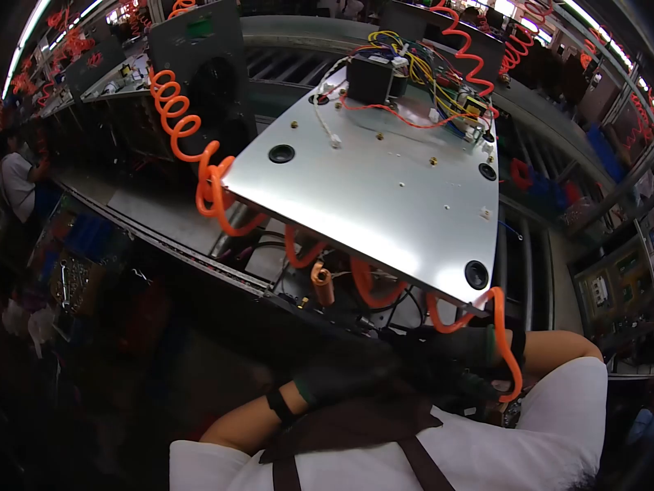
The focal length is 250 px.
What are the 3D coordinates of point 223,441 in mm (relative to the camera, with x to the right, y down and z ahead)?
(-147, 282, 257)

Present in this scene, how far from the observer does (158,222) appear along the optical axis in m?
0.705

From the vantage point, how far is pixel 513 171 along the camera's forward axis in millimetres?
835

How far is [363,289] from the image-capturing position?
229mm

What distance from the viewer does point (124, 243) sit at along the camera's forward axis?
0.640 metres

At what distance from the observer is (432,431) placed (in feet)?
0.652

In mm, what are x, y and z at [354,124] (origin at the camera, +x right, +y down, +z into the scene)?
(36, -156, 297)

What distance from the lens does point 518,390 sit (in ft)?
0.540

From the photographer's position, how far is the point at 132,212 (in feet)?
2.274

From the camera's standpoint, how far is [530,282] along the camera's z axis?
70.5 centimetres

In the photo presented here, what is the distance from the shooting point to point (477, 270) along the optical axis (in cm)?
21.5

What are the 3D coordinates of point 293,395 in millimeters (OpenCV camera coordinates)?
(-49, 226, 328)

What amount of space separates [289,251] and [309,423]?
223 mm
